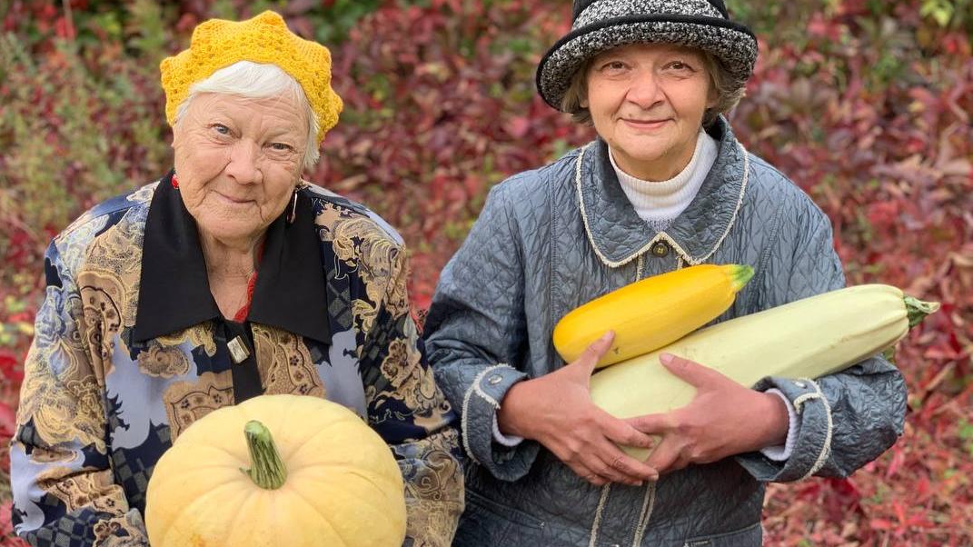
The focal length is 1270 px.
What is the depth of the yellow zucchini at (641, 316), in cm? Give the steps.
Edge pixels: (554, 349), (753, 275)
Actual span ≈ 40.0 cm
Apparent span = √((753 - 554)² + (349 - 275)²) = 212 px
Distance = focal length × actual span / apparent span = 1270 × 40.0 / 212 = 239.6 cm
